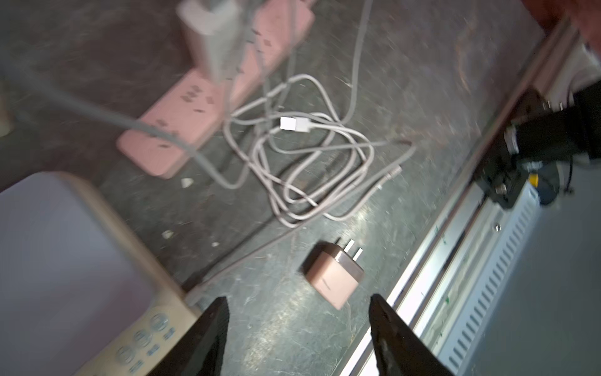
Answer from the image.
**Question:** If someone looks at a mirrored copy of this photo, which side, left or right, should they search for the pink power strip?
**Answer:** Right.

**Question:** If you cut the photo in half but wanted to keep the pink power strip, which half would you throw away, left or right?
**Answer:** Right.

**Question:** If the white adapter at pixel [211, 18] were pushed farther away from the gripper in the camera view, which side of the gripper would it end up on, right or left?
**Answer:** Left.

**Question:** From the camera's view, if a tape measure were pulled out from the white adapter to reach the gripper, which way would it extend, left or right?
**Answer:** Right.

